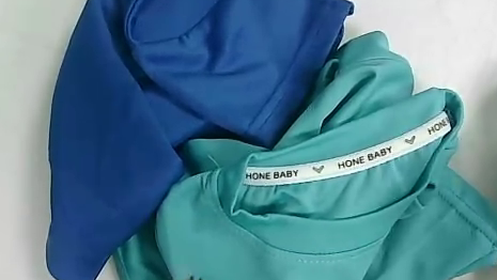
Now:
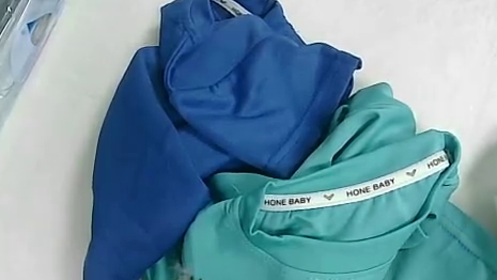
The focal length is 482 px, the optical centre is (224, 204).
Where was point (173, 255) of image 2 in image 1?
[145, 232]
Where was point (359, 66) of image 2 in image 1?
[351, 12]
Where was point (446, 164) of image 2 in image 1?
[448, 128]
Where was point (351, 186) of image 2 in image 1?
[343, 156]
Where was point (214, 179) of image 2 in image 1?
[187, 146]
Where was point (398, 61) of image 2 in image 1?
[393, 3]
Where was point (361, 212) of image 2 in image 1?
[354, 185]
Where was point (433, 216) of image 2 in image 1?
[432, 186]
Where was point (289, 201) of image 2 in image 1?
[273, 175]
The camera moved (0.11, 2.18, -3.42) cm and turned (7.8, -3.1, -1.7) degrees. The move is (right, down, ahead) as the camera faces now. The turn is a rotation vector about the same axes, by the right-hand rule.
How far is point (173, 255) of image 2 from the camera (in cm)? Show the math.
Same point in image 1: (145, 232)
Lens distortion: small
Corrected for the turn = (145, 232) rotated by (-7.8, 3.1, 1.7) degrees = (169, 296)
Shift in y = 296 - 255 = 41 px
Pixels from centre = 296 - 204 = 92 px
Depth = (focal length * move down - pixels from centre * move ahead) / shift = (482 * 2.18 - 92 * (-3.42)) / 41 = (1050.76 - (-314.64)) / 41 = 1365.4 / 41 = 33.3 cm
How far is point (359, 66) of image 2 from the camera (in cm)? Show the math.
Same point in image 1: (351, 12)
Lens distortion: small
Corrected for the turn = (351, 12) rotated by (-7.8, 3.1, 1.7) degrees = (378, 86)
Shift in y = 86 - 66 = 20 px
Pixels from centre = 86 - 204 = -118 px
Depth = (focal length * move down - pixels from centre * move ahead) / shift = (482 * 2.18 - (-118) * (-3.42)) / 20 = (1050.76 - 403.56) / 20 = 647.2 / 20 = 32.4 cm
